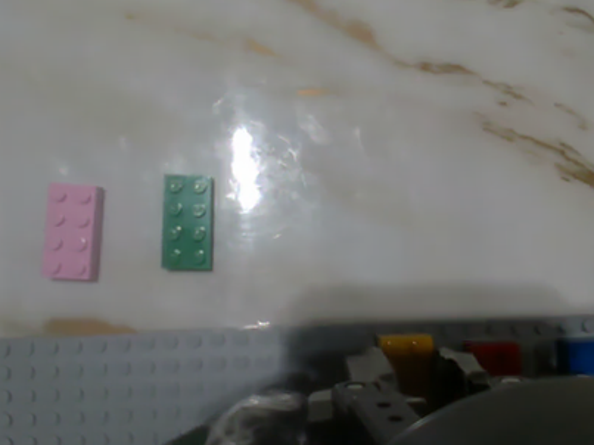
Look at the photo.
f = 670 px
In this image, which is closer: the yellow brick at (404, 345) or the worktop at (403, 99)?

Pretty sure it's the yellow brick.

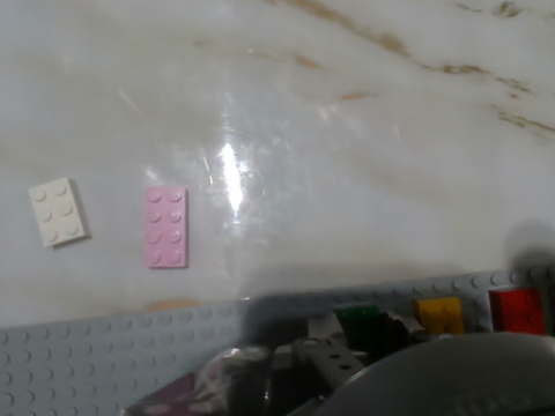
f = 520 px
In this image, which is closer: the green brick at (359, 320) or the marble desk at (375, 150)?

Pretty sure it's the green brick.

